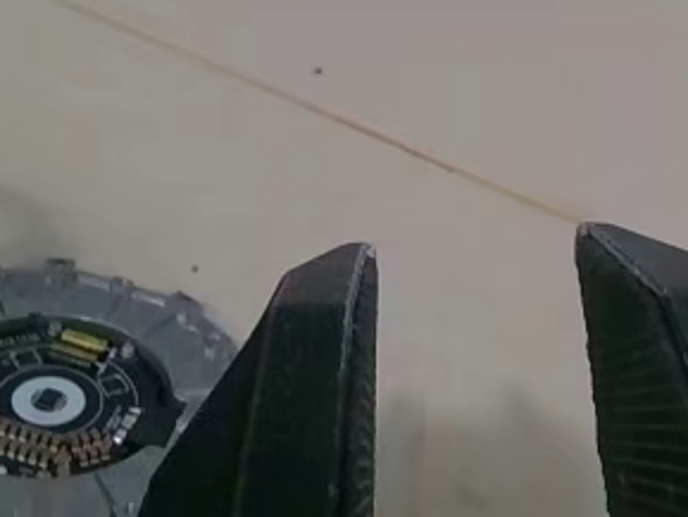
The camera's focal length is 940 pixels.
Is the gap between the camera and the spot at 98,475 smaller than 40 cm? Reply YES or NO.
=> YES.
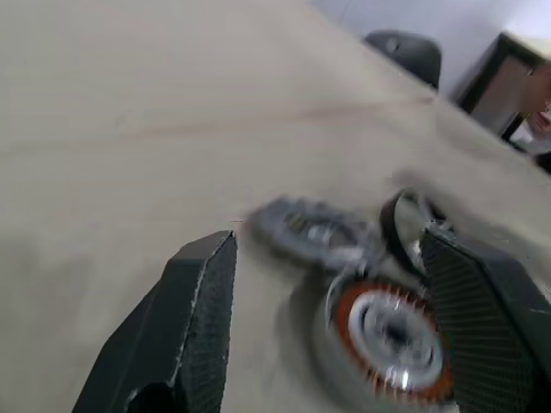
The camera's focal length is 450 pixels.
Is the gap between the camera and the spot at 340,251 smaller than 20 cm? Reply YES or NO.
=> NO.
